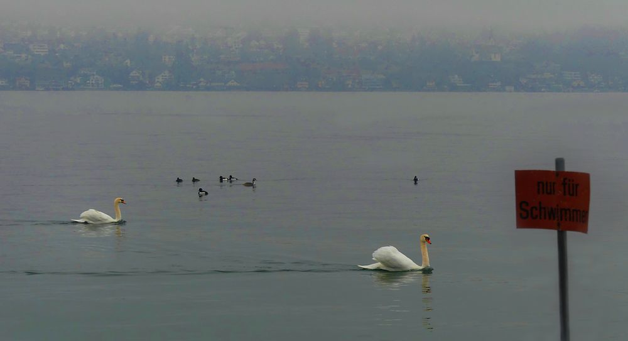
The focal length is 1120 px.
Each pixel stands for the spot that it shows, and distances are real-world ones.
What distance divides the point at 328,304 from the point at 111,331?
202 inches

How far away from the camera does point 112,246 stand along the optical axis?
108 feet

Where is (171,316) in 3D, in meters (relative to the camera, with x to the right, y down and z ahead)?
(-2.79, 2.84, 21.80)

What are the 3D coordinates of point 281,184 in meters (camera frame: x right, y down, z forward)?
(-1.67, 0.73, 56.62)

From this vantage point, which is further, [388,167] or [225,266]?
[388,167]

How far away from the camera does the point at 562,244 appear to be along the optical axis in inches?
390

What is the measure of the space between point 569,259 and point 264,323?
11717mm

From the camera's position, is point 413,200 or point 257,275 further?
point 413,200

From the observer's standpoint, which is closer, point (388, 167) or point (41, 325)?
point (41, 325)

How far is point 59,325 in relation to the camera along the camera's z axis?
20.8 metres

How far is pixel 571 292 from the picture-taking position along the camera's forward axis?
25094 mm

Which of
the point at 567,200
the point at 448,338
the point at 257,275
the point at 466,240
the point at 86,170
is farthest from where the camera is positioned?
the point at 86,170

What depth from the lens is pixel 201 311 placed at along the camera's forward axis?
22.3 meters

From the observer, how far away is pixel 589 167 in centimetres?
6825

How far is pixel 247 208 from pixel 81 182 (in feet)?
49.4

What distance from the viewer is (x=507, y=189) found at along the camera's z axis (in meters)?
53.2

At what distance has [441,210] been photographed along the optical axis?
43.9 metres

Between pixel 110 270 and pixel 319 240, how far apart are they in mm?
8107

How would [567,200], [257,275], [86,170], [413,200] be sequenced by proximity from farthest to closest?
1. [86,170]
2. [413,200]
3. [257,275]
4. [567,200]

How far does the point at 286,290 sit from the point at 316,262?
4.47m

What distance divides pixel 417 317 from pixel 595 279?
655cm

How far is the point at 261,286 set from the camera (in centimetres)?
2572

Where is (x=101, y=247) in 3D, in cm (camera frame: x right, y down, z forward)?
(-617, 224, 3244)
